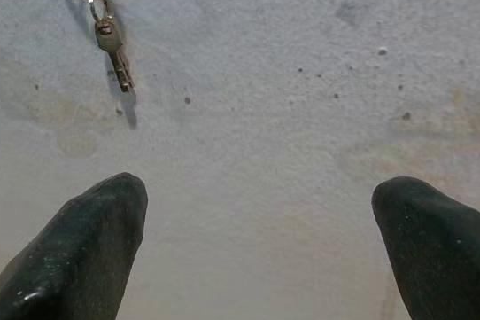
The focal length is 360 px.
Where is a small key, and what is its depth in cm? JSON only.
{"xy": [108, 35], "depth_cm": 19.1}
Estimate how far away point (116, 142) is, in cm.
23.9
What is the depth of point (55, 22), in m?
0.20
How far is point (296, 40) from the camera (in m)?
0.16
